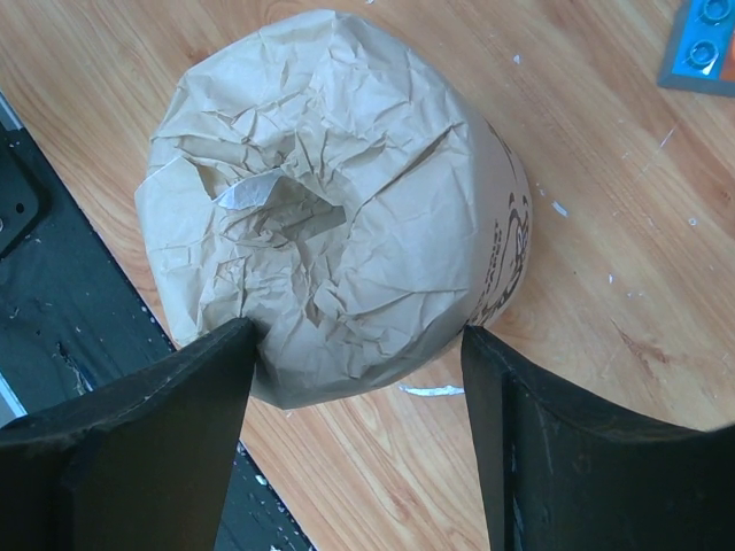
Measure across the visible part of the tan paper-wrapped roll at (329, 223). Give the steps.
True size ≈ 9.7 cm
Endpoints: (218, 52), (420, 364)
Size in pixels = √((420 - 218)² + (364 - 52)²) = 372 px
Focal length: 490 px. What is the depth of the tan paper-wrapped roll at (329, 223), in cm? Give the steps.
Depth = focal length · true size / size in pixels = 490 · 9.7 / 372 = 12.8 cm
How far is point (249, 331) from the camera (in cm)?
13.0
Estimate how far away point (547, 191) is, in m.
0.223
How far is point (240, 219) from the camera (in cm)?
12.5
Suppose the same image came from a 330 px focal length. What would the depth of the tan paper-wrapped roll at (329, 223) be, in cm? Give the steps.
Depth = focal length · true size / size in pixels = 330 · 9.7 / 372 = 8.6 cm
